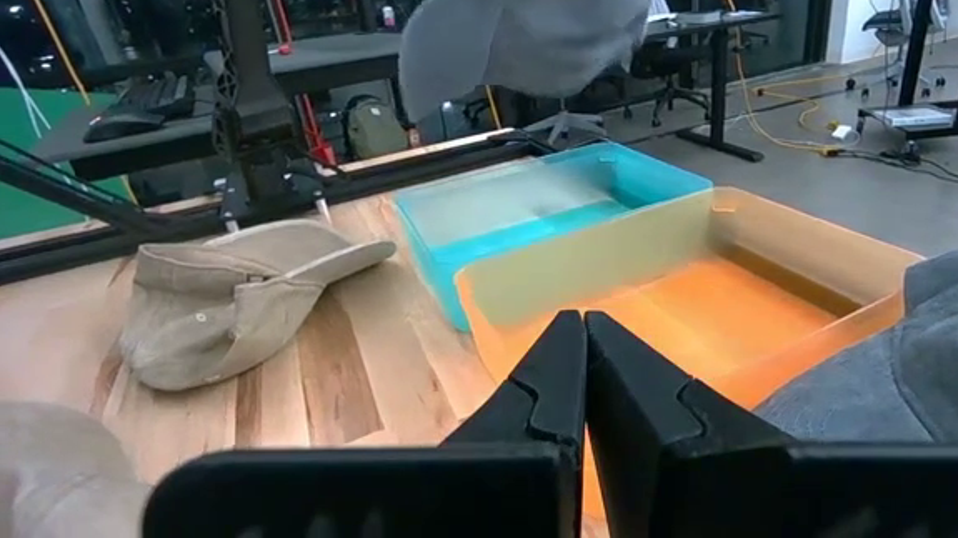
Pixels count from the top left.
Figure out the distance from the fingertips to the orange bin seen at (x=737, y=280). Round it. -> roughly 0.38 m
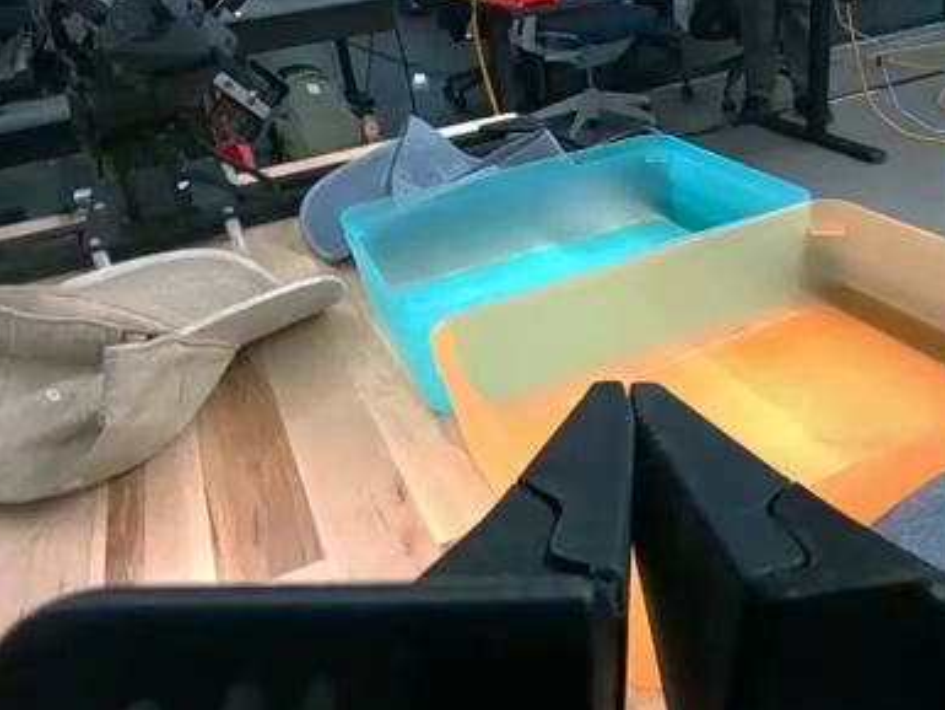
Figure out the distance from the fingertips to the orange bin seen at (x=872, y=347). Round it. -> roughly 0.37 m
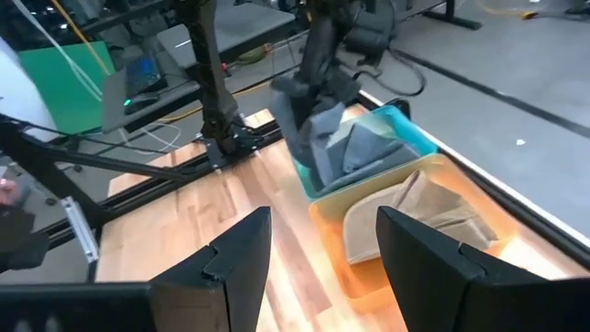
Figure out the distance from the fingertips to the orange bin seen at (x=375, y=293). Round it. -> roughly 0.34 m
